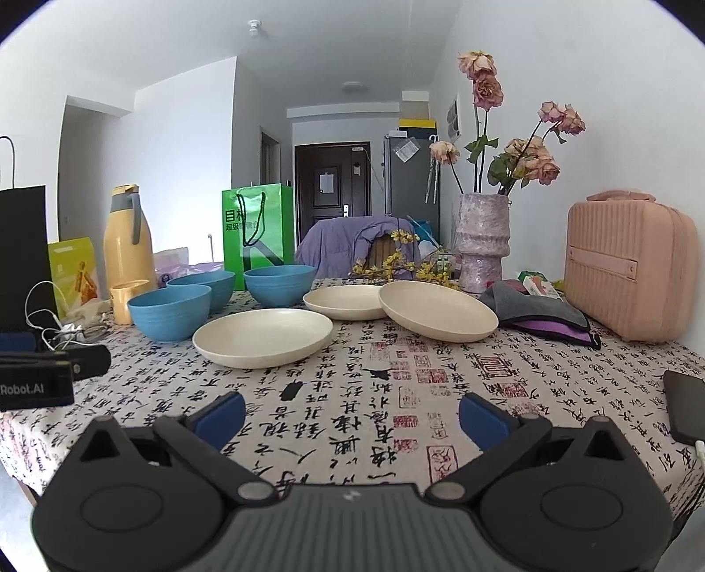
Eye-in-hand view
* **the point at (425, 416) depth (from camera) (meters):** 0.276
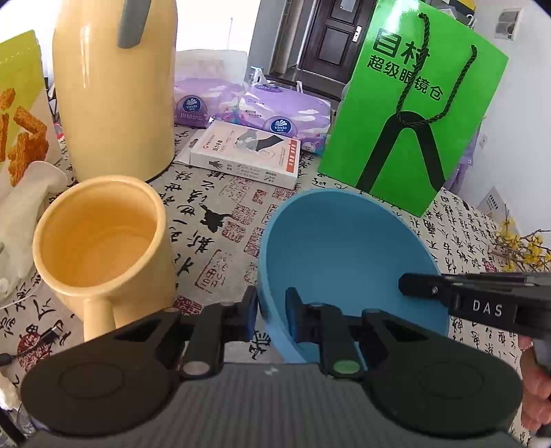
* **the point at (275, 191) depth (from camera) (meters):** 0.293
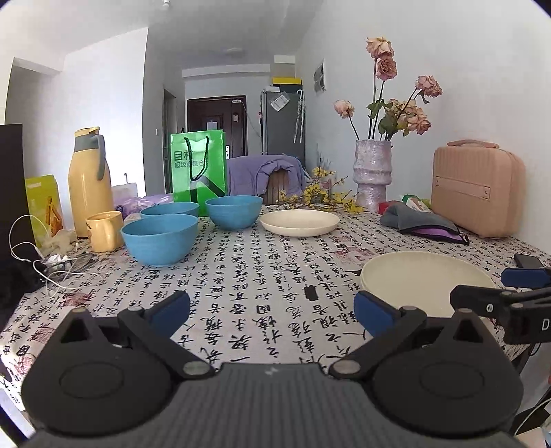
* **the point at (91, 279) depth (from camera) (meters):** 0.358
